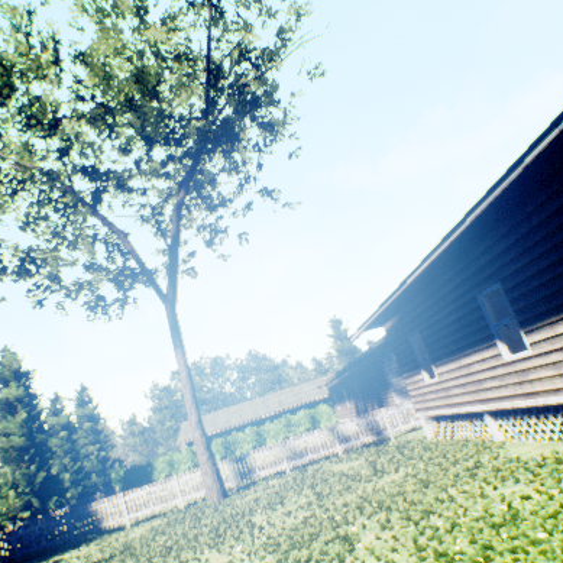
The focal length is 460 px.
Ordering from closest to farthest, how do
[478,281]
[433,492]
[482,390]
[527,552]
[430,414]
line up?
[527,552] < [433,492] < [478,281] < [482,390] < [430,414]

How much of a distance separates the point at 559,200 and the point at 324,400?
4380 cm

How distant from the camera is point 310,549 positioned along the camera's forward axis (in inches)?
287

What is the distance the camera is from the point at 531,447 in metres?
9.81

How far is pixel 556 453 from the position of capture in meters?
8.56

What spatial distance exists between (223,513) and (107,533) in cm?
935

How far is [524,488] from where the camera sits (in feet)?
23.5

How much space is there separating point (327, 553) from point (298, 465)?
599 inches

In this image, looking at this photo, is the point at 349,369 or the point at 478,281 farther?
the point at 349,369

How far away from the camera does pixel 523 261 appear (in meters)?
8.99

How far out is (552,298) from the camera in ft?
27.9

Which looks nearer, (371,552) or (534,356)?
(371,552)

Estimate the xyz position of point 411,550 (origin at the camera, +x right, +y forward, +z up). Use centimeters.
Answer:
(170, 586, -355)

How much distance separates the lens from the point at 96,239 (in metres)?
18.8

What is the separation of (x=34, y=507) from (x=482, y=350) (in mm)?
33617

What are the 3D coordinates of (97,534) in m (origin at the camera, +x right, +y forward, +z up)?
(-8.11, 18.99, -11.22)

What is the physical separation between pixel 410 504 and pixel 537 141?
20.3 feet

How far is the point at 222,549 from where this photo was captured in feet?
30.0

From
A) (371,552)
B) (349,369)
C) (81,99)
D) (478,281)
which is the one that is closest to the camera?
(371,552)

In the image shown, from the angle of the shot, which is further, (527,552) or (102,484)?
(102,484)

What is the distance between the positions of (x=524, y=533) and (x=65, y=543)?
21463 mm

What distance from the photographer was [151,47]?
51.3ft

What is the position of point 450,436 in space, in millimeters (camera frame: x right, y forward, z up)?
(5715, 15653, -5346)
